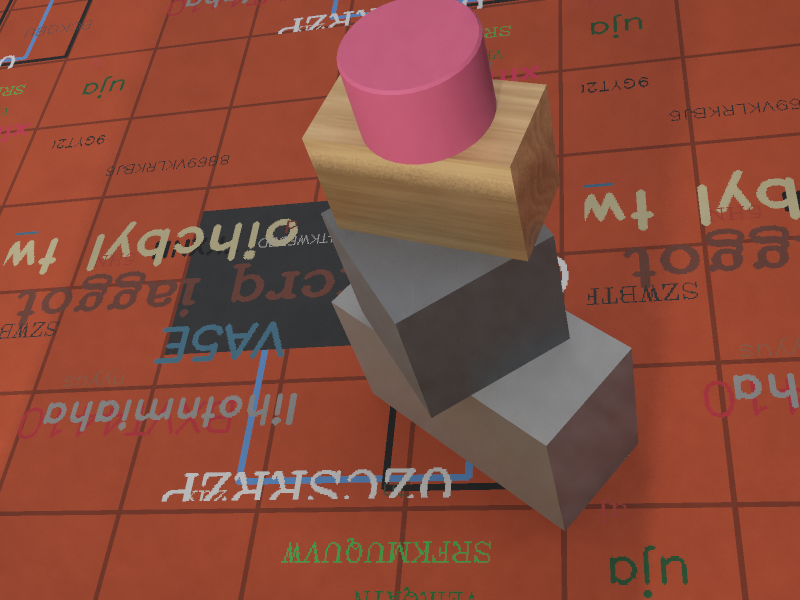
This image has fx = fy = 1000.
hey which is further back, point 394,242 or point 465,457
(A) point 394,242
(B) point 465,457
B
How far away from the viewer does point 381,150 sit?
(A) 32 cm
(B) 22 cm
B
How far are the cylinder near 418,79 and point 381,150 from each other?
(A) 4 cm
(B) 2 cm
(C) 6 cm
B
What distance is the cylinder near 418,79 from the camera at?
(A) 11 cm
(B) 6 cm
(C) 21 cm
C
